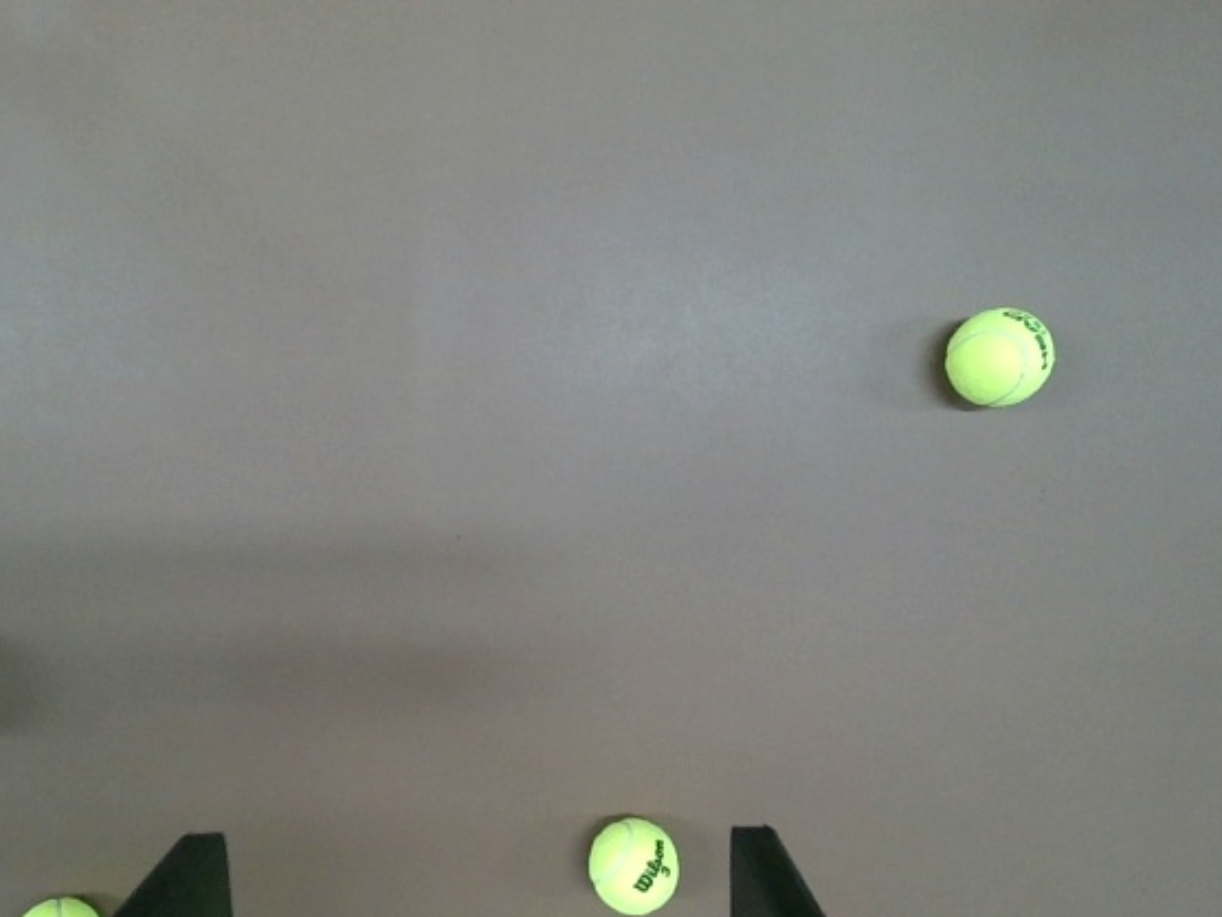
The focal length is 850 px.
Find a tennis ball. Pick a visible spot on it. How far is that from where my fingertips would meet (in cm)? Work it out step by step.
Where the fingertips would meet: at (480, 841), depth: about 16.4 cm
Tennis ball: at (631, 852), depth: about 62.8 cm
Ahead = object depth - fingertip depth = 62.8 - 16.4 = 46.4 cm
Right of the fingertips: about 8.1 cm
Down from the fingertips: about 17.8 cm
Straight-line distance = sqrt(ahead^2 + right^2 + down^2) = sqrt(46.4^2 + 8.1^2 + 17.8^2) = 50.4 cm
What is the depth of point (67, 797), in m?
0.689
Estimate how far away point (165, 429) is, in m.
0.646
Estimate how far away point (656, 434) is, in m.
0.636
